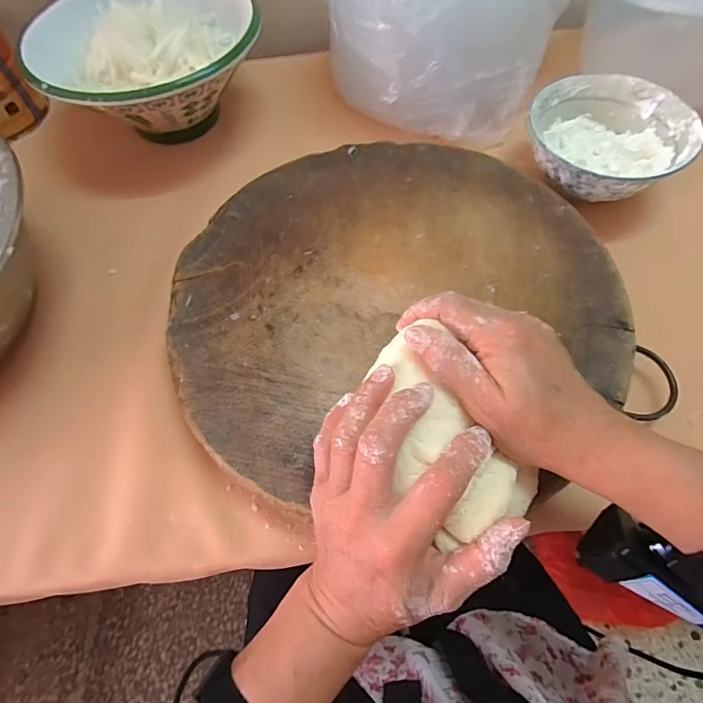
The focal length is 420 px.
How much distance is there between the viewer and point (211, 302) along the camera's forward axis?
1.133 feet

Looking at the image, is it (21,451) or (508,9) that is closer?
(21,451)

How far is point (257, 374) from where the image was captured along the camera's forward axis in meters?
0.316

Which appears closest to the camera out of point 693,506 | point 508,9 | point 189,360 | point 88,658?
point 693,506

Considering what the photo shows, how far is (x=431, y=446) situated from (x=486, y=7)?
39.3 centimetres

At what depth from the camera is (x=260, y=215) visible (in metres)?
0.384

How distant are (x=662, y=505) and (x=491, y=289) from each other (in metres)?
0.190

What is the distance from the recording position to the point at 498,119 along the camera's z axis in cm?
45.9

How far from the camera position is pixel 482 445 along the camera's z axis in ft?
0.692

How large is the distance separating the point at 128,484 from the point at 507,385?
0.281 m

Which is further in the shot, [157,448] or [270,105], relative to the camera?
[270,105]

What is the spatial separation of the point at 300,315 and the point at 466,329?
0.489 ft

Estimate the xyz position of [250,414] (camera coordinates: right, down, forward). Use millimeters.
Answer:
(-71, 45, 301)

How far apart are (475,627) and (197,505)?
10.99 inches

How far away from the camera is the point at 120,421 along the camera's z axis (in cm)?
34.0

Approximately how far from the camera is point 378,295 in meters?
0.342

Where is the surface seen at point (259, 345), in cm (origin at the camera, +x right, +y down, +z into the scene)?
(-7.1, -0.5, 32.6)

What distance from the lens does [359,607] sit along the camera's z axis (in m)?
0.221

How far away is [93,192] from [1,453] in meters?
0.286

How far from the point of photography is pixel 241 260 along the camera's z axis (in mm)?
362

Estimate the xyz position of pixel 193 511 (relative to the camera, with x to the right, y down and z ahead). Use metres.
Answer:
(-0.115, 0.116, 0.308)

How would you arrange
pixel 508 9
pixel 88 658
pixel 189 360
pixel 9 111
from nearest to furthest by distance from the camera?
pixel 189 360
pixel 508 9
pixel 9 111
pixel 88 658

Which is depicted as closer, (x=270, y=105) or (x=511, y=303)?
(x=511, y=303)
